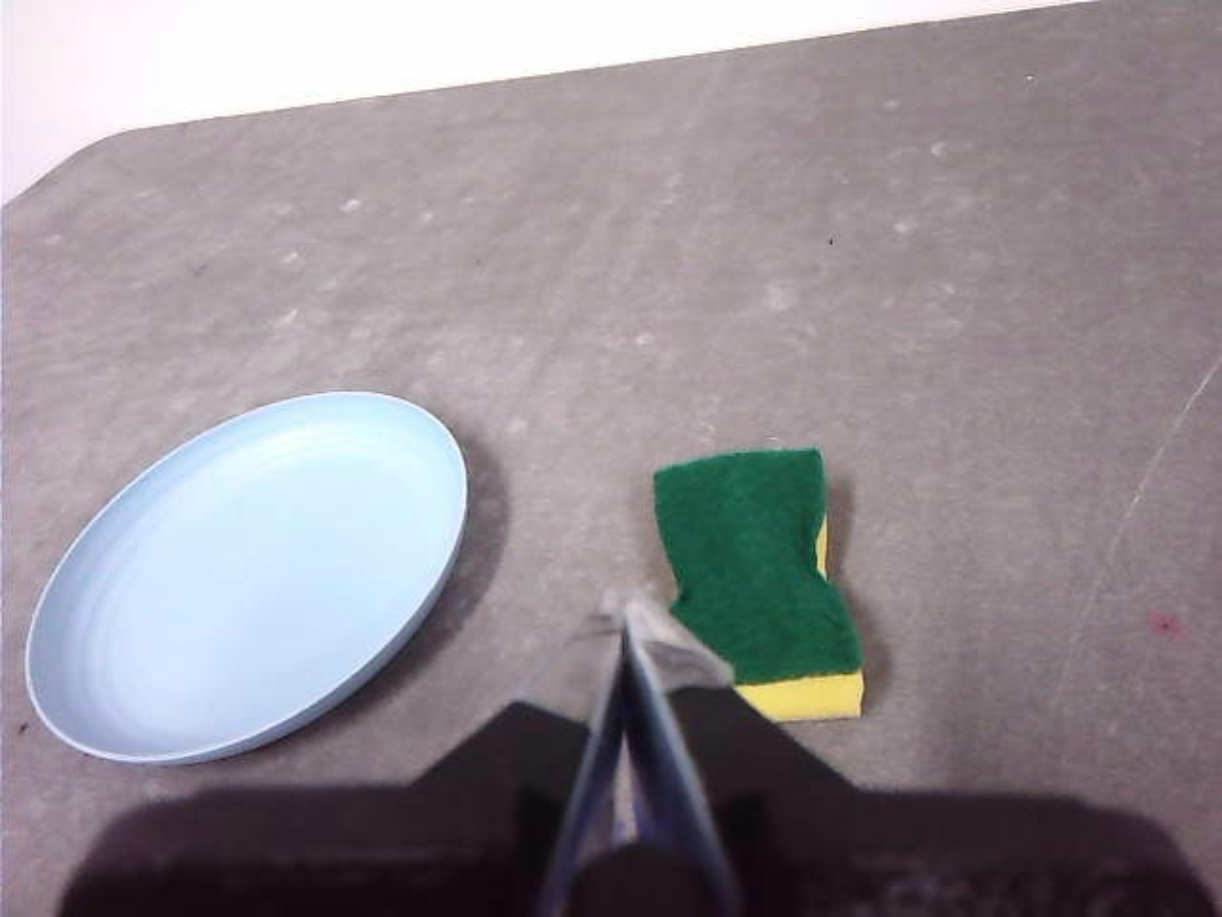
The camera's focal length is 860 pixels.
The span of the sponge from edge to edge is 5.6cm.
